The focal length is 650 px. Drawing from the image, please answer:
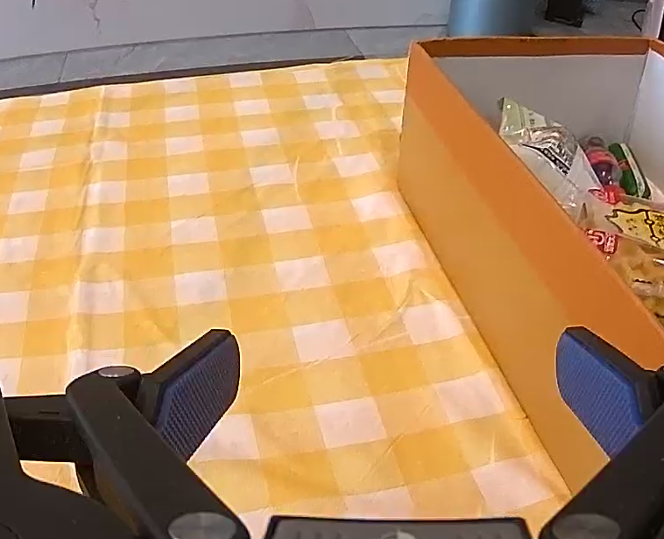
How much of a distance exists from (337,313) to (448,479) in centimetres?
12.1

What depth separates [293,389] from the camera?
0.34 metres

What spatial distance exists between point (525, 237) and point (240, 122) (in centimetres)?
31.1

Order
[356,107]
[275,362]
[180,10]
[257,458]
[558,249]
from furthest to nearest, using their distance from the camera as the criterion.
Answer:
[180,10] → [356,107] → [275,362] → [257,458] → [558,249]

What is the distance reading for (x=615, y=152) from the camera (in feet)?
1.60

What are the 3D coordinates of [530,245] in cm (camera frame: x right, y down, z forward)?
(9.2, -1.0, 29.5)

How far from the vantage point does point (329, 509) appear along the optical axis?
11.17 inches

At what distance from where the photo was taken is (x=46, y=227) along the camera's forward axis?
1.398 feet

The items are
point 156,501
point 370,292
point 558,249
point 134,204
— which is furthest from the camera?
point 134,204

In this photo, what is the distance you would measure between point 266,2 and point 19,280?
4.814ft

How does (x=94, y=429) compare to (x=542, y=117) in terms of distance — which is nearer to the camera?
(x=94, y=429)

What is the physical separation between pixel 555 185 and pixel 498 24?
143.5 centimetres

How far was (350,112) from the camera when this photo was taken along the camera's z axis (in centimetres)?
55.8

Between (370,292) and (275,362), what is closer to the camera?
(275,362)

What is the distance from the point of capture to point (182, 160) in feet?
1.62

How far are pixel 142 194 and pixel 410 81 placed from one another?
20.6 centimetres

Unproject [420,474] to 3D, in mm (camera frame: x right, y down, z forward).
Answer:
(40, 98, 298)

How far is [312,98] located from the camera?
22.64 inches

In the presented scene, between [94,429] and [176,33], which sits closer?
[94,429]

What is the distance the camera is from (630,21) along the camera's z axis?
78.05 inches

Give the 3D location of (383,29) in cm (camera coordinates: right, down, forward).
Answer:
(13.9, -68.0, 177.3)

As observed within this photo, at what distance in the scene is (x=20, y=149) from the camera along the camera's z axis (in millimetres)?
498

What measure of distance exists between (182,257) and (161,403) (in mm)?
311
